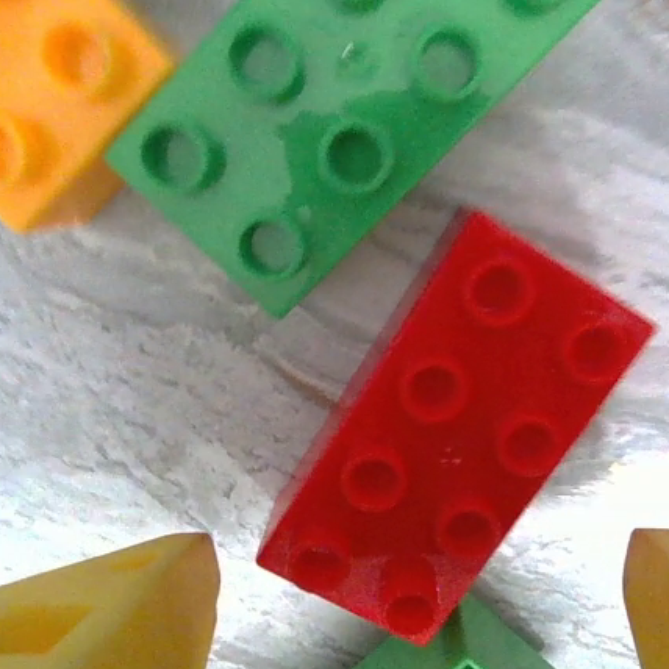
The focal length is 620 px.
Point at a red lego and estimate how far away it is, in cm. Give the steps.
Position in the image: (449, 429)
Edges: (339, 603), (560, 266)
Size in the image = sqrt((560 - 339)^2 + (603 - 266)^2) = 403 px
Physical size: about 5.7 cm
Distance from the camera = focal length * physical size / size in the image = 620 * 5.7 / 403 = 8.8 cm
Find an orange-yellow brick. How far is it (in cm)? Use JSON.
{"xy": [28, 64], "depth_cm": 7.6}
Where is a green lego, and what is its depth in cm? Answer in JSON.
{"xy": [475, 666], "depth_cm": 9.6}
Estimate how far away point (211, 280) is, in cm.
10.2
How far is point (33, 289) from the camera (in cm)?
10.2
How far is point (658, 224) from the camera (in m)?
0.102
